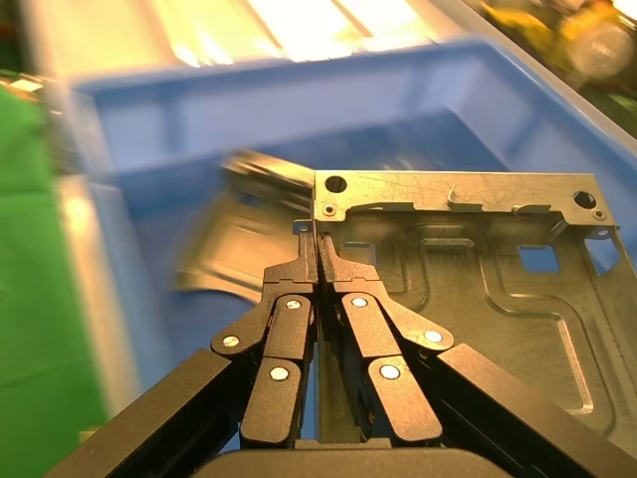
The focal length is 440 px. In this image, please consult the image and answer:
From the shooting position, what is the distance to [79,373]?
45.2cm

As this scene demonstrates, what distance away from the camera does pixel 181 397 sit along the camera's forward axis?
0.080 meters

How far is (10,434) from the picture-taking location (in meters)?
0.394

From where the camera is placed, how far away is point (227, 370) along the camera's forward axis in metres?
0.090

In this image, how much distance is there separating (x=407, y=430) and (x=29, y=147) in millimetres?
727

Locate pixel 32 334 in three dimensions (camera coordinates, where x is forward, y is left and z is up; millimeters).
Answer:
(459, 318, -106)

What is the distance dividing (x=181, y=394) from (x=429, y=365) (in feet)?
0.175

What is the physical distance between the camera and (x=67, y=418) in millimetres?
421

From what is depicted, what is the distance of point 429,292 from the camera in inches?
6.72

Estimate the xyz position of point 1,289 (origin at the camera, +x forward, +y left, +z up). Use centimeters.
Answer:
(47.8, 36.8, -5.8)

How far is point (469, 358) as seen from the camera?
0.308ft

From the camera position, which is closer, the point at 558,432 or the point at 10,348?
the point at 558,432

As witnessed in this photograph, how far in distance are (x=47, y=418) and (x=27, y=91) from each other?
1.816ft

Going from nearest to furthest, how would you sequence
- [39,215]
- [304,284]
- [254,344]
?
1. [254,344]
2. [304,284]
3. [39,215]

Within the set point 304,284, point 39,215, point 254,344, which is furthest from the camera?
point 39,215

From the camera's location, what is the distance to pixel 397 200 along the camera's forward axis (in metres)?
0.173

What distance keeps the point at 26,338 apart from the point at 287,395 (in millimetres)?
495

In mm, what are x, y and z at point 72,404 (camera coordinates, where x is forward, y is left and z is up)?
(431, 256, -172)

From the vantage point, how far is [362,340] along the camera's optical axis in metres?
0.097

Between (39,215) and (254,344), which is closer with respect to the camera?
(254,344)

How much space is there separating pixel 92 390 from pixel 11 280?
0.560 feet

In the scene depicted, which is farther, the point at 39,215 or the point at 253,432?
the point at 39,215

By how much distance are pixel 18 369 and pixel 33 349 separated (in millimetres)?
26
